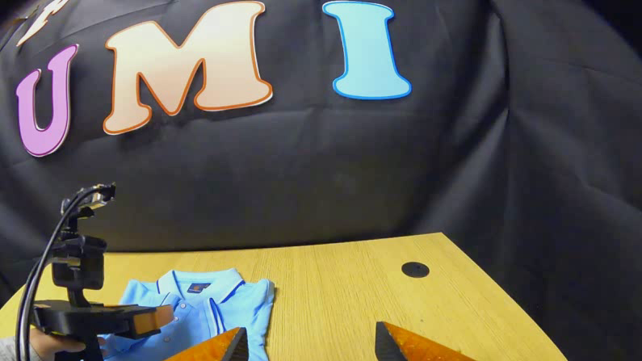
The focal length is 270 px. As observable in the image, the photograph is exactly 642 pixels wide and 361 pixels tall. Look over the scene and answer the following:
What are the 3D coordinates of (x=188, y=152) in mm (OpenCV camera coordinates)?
(-259, -72, 462)

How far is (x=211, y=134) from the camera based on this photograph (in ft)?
1.512

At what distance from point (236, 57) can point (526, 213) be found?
2.851ft

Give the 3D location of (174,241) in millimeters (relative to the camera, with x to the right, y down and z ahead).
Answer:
(-343, 149, 517)

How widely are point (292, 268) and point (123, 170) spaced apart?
0.441 meters

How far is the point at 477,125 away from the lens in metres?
0.571

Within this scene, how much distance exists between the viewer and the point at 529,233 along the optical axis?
574 mm

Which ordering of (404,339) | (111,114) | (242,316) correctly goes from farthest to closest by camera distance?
(111,114), (242,316), (404,339)

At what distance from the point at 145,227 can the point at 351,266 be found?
1.566 ft

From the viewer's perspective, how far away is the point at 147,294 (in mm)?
349

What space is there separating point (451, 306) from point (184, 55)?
69.8cm

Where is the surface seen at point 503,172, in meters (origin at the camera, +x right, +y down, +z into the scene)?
(0.534, -0.052, 0.619)

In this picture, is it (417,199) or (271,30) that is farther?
(417,199)

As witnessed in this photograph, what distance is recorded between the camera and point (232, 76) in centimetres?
43.9

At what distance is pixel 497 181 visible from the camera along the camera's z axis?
24.48 inches

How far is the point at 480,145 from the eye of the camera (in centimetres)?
59.5

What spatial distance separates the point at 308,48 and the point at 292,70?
67 mm

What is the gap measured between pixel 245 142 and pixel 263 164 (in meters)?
0.061

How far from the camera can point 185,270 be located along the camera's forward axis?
0.459 metres

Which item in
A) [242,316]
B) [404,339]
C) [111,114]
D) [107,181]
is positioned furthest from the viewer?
[107,181]

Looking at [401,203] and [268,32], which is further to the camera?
[401,203]

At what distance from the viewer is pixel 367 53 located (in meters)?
0.471

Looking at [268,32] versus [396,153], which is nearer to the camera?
[268,32]
